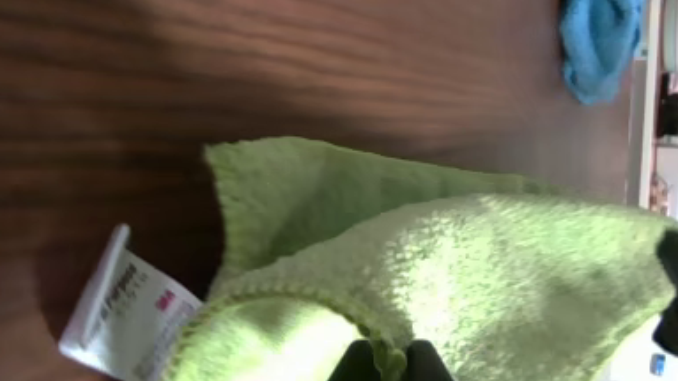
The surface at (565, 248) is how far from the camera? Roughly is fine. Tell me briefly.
It's 23cm away.
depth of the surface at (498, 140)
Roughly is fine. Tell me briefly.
It's about 31cm away.
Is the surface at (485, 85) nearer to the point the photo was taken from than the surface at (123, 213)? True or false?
False.
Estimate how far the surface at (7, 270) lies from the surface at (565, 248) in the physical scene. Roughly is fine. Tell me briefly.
Straight line: 20cm.
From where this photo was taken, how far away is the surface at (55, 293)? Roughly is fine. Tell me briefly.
It's 11cm away.
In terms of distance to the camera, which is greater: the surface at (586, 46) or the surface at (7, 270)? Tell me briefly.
That's the surface at (586, 46).
